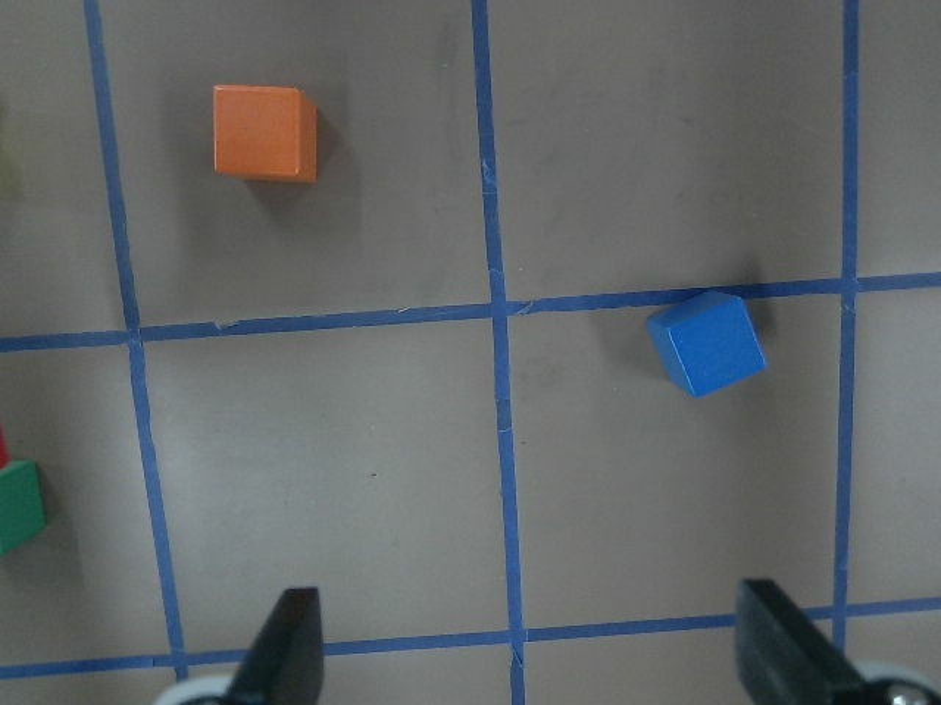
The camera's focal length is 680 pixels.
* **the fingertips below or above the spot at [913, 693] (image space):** Above.
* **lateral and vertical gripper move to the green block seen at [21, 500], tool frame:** 31.5 cm to the left / 6.7 cm down.
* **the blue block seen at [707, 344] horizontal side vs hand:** Right.
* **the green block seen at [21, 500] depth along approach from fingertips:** 28.8 cm.
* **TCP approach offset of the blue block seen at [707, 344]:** 25.8 cm.
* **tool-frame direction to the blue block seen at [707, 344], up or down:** Up.
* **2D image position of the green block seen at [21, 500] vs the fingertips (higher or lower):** Higher.
